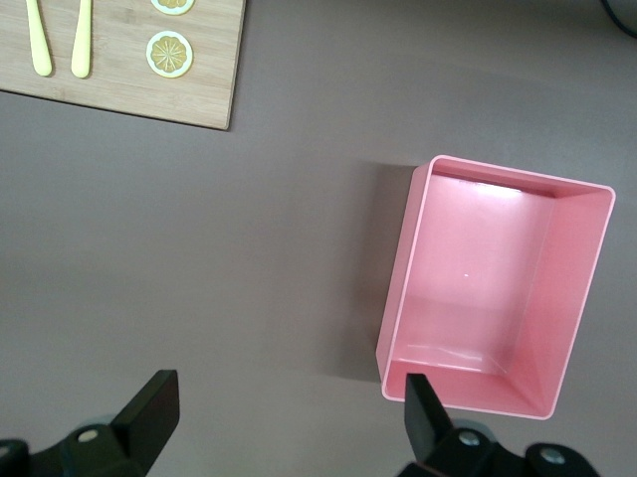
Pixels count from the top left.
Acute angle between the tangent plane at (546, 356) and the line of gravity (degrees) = 2
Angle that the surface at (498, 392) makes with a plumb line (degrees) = 4
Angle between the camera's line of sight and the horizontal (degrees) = 81
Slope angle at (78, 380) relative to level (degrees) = 0
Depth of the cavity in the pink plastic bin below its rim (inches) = 3.9
